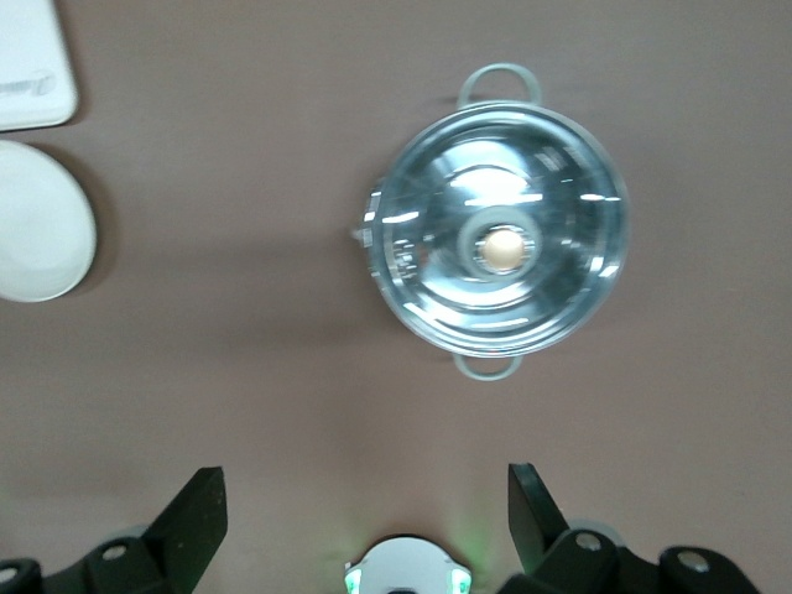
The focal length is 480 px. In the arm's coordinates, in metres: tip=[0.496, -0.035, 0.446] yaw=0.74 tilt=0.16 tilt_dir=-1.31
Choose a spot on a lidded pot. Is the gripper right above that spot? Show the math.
Lidded pot: pixel (499, 255)
Spot straight below the gripper: (409, 272)
Offset right in the image ≈ 0.078 m
Offset up in the image ≈ 0.030 m
Image right, in the arm's axes = (cos(yaw), sin(yaw)) = (cos(0.74), sin(0.74)) = (0.738, 0.674)
Image up, in the arm's axes = (-sin(yaw), cos(yaw)) = (-0.674, 0.738)
Move = offset right × image right + offset up × image up = 0.078 × (0.738, 0.674) + 0.030 × (-0.674, 0.738) = (0.037, 0.075) m
New position = tip + move = (0.496, -0.035) + (0.037, 0.075) = (0.533, 0.040) m
Length of the move = √(0.037² + 0.075²) = 0.084 m
Lined up (within 0.02 m)? 0.084 ≥ 0.02, so no
